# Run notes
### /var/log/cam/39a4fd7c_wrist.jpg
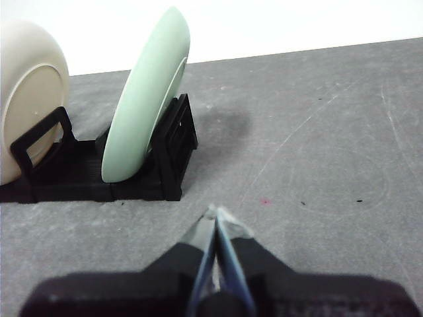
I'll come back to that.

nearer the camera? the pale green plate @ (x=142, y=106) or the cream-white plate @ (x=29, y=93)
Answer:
the pale green plate
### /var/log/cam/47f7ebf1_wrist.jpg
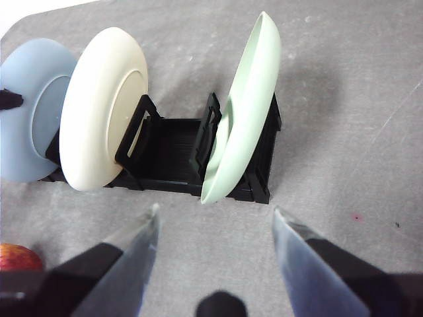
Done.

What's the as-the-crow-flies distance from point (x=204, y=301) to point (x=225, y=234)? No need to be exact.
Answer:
7 cm
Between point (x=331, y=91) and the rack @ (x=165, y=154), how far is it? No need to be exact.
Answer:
25 cm
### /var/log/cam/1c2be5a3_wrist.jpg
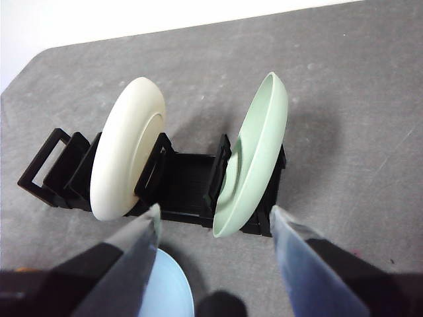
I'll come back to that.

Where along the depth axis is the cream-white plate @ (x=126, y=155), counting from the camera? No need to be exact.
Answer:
33 cm
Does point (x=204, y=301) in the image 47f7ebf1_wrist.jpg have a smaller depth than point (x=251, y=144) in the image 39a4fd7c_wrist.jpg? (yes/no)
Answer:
yes
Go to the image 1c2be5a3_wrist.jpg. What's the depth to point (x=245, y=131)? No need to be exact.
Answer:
43 cm
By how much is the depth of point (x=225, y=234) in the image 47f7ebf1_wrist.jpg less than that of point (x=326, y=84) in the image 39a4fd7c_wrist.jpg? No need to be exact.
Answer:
18 cm
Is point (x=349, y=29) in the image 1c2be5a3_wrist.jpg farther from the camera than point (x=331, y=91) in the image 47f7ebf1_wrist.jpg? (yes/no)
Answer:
yes
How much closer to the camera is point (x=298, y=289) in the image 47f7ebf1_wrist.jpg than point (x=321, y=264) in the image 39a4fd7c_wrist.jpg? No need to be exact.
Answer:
14 cm
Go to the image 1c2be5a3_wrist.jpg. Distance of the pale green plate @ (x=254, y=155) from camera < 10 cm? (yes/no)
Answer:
no
